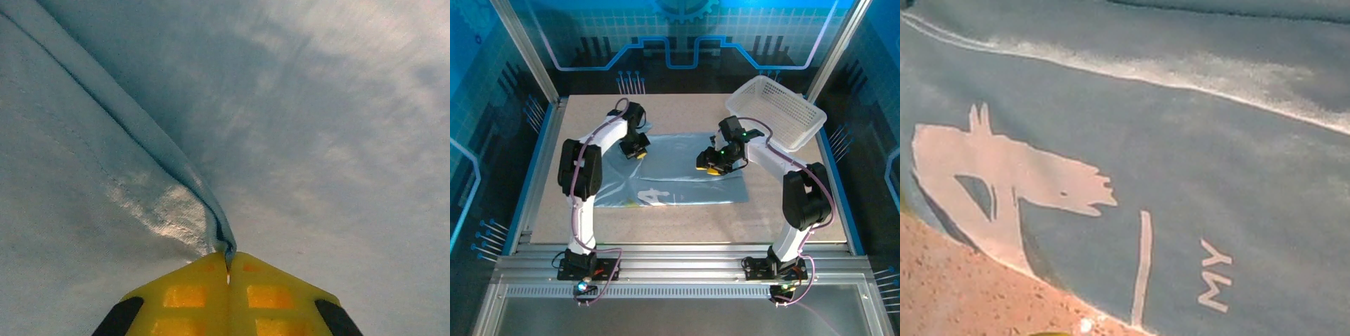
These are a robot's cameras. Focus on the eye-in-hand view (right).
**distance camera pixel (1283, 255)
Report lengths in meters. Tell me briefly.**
Seen from the camera, pixel (1283, 255) lies at a depth of 0.206 m.

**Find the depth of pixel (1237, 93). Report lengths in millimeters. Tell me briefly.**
The distance between the lens and pixel (1237, 93) is 194 mm.

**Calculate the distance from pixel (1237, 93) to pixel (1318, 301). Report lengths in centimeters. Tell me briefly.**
In the real scene, pixel (1237, 93) and pixel (1318, 301) are separated by 7.0 cm, point to point.

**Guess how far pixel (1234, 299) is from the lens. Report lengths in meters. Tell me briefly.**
The estimated depth of pixel (1234, 299) from the camera is 0.229 m.

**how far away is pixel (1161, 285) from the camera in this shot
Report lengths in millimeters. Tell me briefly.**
The depth of pixel (1161, 285) is 253 mm.

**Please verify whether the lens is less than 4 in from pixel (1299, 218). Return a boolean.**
false

